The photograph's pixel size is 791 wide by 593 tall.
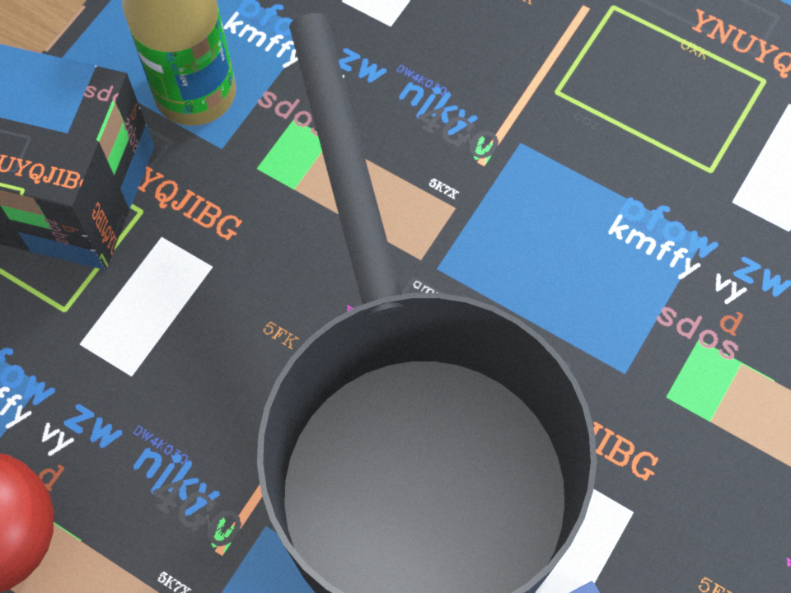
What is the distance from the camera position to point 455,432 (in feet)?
2.380

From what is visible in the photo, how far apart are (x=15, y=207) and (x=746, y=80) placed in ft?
1.536

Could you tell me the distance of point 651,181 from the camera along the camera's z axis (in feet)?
2.600

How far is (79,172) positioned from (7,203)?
0.048m

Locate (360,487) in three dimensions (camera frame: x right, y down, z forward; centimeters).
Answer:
(-2.0, 10.9, 71.3)

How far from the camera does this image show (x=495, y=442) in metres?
0.723

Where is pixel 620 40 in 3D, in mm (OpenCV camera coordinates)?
(150, -170, 834)

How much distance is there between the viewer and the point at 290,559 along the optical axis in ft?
2.303

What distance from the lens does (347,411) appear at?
2.399 ft

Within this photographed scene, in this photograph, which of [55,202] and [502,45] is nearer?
[55,202]

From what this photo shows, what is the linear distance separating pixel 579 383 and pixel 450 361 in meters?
0.078

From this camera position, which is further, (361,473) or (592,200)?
(592,200)

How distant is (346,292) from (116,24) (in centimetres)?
25.2

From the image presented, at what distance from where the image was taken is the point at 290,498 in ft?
2.333

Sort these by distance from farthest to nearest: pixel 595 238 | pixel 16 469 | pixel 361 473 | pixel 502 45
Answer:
pixel 502 45 → pixel 595 238 → pixel 361 473 → pixel 16 469

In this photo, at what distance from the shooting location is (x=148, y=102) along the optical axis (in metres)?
0.818

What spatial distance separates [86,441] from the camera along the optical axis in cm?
73.0

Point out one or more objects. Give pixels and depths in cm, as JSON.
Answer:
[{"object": "pot", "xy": [416, 415], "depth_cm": 73.0}]
